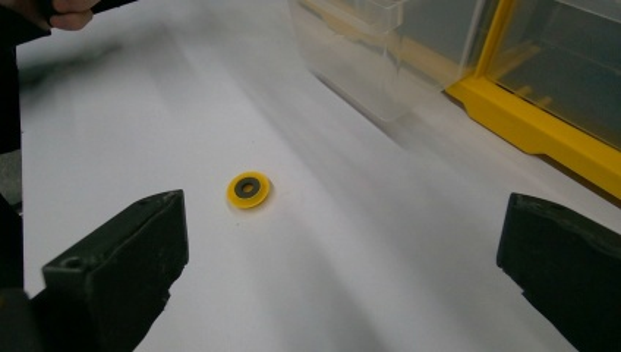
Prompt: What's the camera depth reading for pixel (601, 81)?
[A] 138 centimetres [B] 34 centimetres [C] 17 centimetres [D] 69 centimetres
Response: [C]

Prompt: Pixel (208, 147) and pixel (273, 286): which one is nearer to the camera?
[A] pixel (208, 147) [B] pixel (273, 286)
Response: [B]

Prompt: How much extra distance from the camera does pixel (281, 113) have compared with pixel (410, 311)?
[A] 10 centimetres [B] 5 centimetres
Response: [A]

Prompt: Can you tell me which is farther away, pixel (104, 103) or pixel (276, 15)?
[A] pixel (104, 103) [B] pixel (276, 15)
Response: [B]

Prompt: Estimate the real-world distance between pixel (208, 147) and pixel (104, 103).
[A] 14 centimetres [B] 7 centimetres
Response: [A]

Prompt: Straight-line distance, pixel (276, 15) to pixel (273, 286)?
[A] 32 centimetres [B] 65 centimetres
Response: [A]

